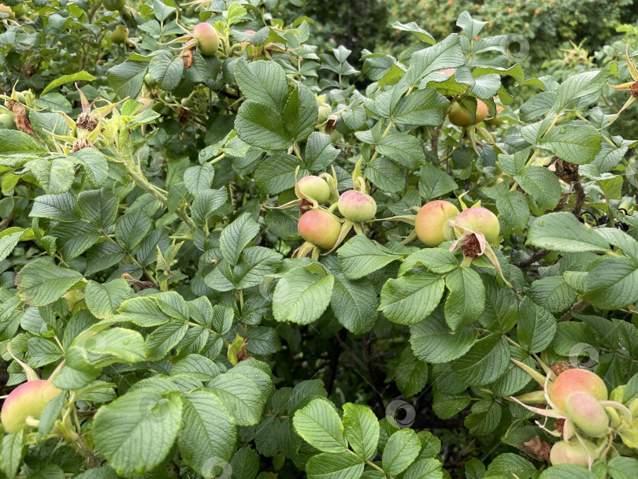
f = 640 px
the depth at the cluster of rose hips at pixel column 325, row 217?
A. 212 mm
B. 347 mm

B

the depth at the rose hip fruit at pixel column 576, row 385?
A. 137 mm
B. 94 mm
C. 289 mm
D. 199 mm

C

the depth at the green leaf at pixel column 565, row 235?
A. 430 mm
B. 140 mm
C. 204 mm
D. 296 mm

D

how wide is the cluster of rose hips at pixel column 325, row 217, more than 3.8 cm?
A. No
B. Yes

B

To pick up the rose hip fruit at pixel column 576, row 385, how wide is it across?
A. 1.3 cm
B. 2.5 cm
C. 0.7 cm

B

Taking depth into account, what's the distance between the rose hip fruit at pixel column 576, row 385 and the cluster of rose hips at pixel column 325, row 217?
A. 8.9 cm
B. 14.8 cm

B

